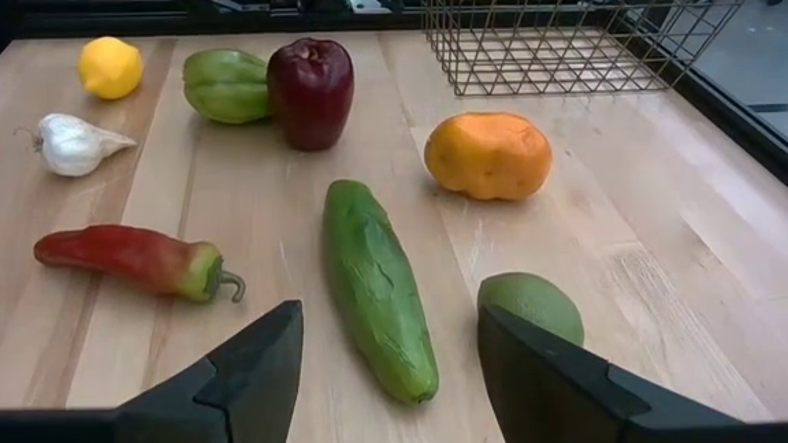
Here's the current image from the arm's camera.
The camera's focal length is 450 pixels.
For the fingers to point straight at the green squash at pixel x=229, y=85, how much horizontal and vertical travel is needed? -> 11.6 cm left / 5.0 cm up
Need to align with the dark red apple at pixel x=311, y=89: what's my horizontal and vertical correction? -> 4.4 cm left / 4.8 cm up
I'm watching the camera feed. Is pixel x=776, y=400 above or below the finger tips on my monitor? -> below
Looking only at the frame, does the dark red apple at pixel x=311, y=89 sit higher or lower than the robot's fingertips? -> higher
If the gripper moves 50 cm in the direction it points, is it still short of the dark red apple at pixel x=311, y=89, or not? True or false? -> false
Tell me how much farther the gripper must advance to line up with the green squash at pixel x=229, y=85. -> about 29.3 cm
